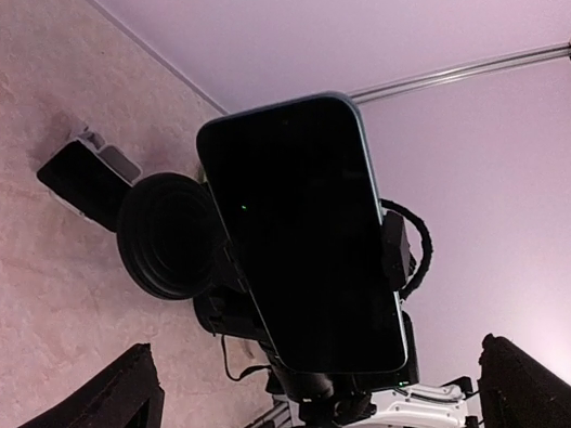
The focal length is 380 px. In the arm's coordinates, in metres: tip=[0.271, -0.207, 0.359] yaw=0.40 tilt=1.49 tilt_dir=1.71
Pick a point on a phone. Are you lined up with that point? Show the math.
Phone: at (287, 165)
Spot straight below the gripper: left of the picture
Gap right in the picture ≈ -0.006 m (as if seen from straight overhead; perspective puts the point's pixel right of the landing spot)
Gap up in the picture ≈ 0.080 m
Picture right, in the arm's axes = (cos(yaw), sin(yaw)) = (cos(0.40), sin(0.40)) = (0.921, 0.389)
Picture up, in the arm's axes = (-sin(yaw), cos(yaw)) = (-0.389, 0.921)
Move = gap right · picture right + gap up · picture up = -0.006 · (0.921, 0.389) + 0.080 · (-0.389, 0.921) = (-0.037, 0.071) m
New position = tip + move = (0.271, -0.207) + (-0.037, 0.071) = (0.234, -0.136) m
Length of the move = √((-0.037)² + 0.071²) = 0.080 m
Lined up (within 0.02 m)? 0.080 ≥ 0.02, so no
